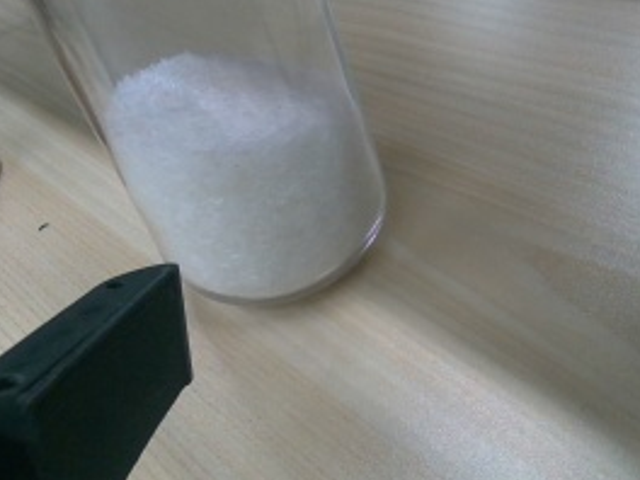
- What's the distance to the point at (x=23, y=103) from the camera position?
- The distance from the camera to the point at (x=23, y=103) comes out to 9.8 in.
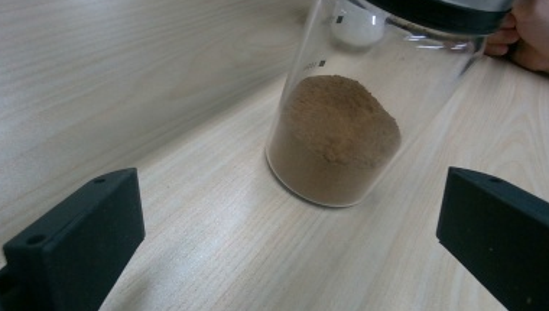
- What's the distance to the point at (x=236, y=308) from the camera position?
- The distance from the camera to the point at (x=236, y=308) comes out to 3.7 in.
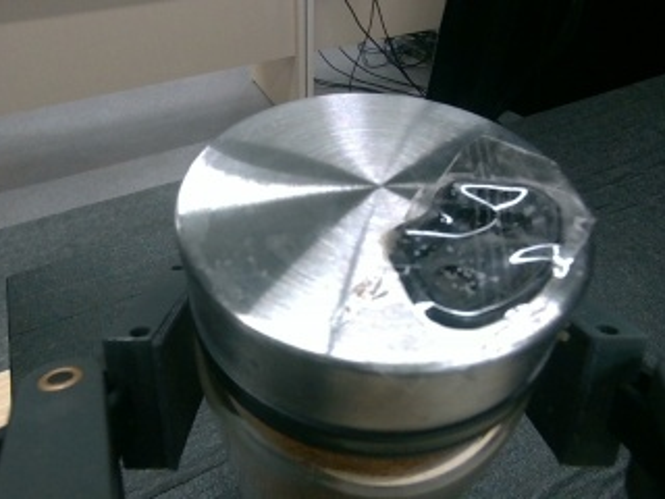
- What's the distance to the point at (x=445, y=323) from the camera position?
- The distance from the camera to the point at (x=445, y=323) comes out to 2.3 in.
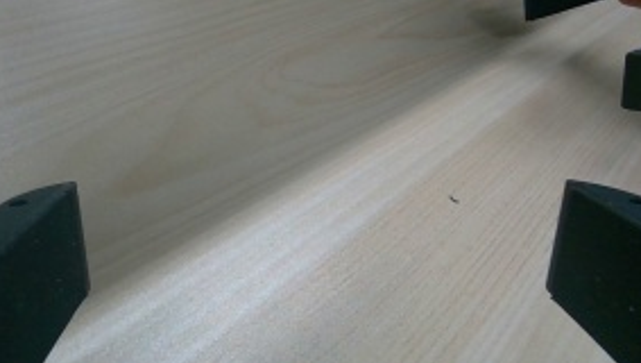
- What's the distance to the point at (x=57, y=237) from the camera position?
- The distance from the camera to the point at (x=57, y=237) comes out to 3.1 in.
